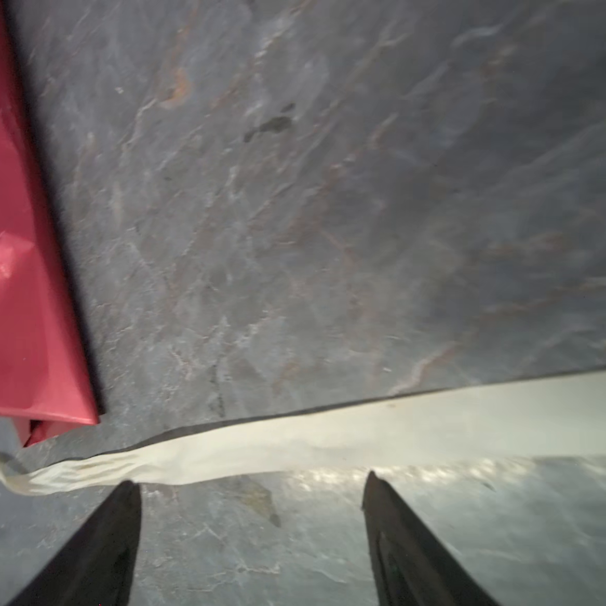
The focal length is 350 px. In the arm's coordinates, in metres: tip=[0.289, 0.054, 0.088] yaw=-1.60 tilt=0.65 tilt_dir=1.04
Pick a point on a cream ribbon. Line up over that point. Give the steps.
Cream ribbon: at (407, 438)
Where the gripper would land: (343, 392)
Error right in the image ~ 0.028 m
Error up in the image ~ -0.013 m
Image right, in the arm's axes = (cos(yaw), sin(yaw)) = (cos(-1.60), sin(-1.60)) = (-0.029, -1.000)
Image up, in the arm's axes = (-sin(yaw), cos(yaw)) = (1.000, -0.029)
Move = error right * image right + error up * image up = 0.028 * (-0.029, -1.000) + (-0.013) * (1.000, -0.029) = (-0.014, -0.028) m
Goal = tip + move = (0.289, 0.054) + (-0.014, -0.028) = (0.275, 0.026) m
Length of the move = sqrt((-0.014)**2 + (-0.028)**2) = 0.031 m
Lined up before the move (within 0.02 m)? 0.031 >= 0.02, so no
